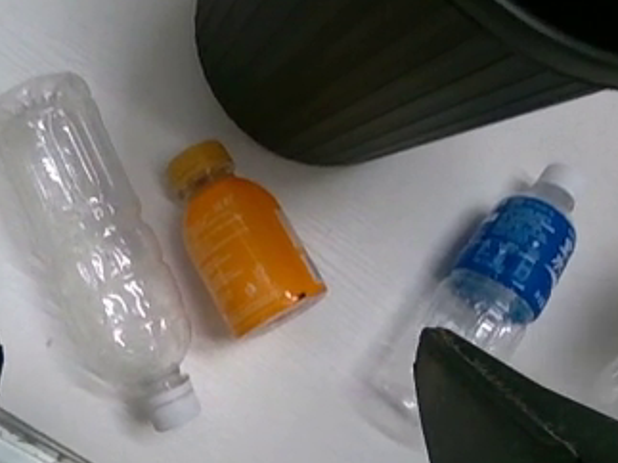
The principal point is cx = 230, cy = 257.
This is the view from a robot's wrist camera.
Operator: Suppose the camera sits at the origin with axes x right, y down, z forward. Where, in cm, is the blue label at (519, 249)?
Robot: (19.1, -0.5, 49.5)
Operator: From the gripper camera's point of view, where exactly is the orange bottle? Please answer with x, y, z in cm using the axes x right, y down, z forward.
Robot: (1.4, 0.6, 42.7)
